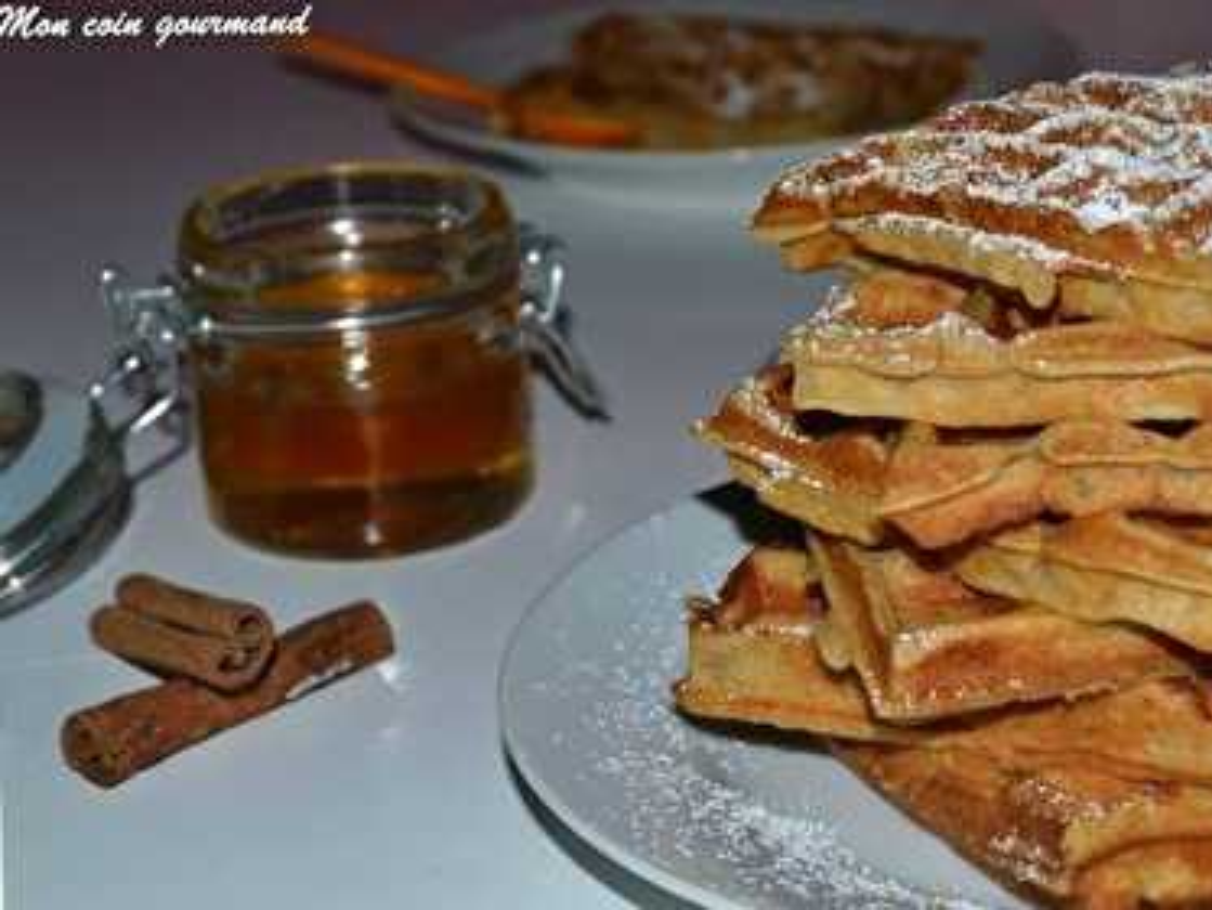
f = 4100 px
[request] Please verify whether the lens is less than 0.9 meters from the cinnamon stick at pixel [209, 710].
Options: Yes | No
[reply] Yes
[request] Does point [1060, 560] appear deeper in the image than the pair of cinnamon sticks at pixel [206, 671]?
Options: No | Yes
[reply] No
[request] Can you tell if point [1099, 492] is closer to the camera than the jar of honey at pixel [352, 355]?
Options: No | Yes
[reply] Yes
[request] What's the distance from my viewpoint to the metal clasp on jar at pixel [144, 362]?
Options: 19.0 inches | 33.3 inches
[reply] 33.3 inches
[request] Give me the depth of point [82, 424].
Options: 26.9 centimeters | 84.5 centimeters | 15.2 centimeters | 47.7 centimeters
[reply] 84.5 centimeters
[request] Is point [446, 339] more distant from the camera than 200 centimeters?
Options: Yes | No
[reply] No
